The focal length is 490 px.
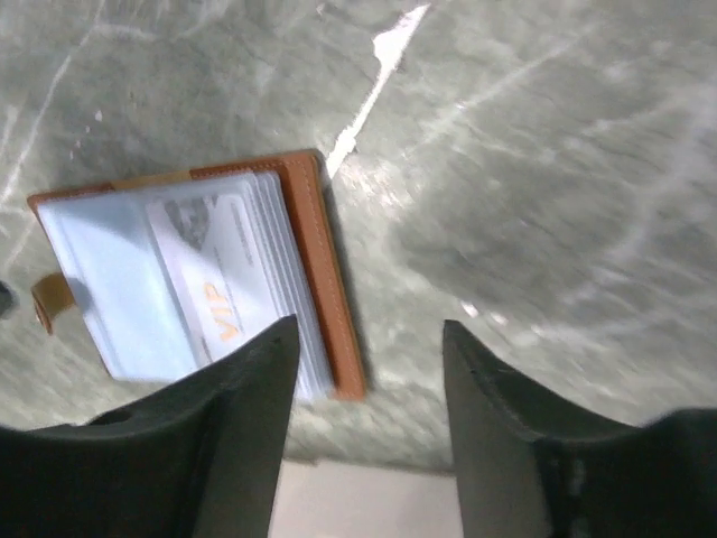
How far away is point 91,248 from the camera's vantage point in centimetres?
22.9

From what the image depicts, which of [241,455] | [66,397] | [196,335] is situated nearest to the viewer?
[241,455]

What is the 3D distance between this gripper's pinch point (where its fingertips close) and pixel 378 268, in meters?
0.04

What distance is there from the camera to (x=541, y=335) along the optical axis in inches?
6.46

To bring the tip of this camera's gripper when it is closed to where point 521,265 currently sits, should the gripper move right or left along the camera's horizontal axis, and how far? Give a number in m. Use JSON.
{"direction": "right", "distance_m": 0.051}

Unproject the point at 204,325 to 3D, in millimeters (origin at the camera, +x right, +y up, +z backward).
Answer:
(-66, -24, -215)

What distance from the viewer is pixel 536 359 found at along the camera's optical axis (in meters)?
0.17

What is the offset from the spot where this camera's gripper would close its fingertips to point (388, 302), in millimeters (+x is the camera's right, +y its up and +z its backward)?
(8, 5, -37)

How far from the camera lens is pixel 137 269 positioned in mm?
222

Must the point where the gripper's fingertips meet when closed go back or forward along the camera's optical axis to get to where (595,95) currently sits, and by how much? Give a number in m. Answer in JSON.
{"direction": "back", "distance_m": 0.020}

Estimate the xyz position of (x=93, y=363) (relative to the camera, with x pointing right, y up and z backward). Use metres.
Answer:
(-0.155, -0.055, -0.293)

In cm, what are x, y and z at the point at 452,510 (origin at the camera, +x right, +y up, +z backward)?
(3.6, -9.3, -18.6)

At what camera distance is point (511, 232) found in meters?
0.15

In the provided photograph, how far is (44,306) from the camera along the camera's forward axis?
0.25 m

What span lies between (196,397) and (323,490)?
0.15 metres

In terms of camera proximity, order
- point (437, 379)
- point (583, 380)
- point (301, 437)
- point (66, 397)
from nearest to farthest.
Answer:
point (583, 380) → point (437, 379) → point (301, 437) → point (66, 397)

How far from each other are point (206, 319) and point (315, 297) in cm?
5.4

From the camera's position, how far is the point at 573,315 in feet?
0.51

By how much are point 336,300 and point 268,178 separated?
0.170 ft

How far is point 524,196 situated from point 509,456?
0.337 ft

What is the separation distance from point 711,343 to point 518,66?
0.10 meters

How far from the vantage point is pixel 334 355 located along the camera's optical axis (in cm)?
19.8

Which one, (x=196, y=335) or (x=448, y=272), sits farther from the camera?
(x=196, y=335)

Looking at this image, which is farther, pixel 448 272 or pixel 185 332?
pixel 185 332

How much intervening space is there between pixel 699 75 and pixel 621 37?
22 mm

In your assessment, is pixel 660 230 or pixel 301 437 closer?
pixel 660 230

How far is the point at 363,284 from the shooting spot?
18.7 centimetres
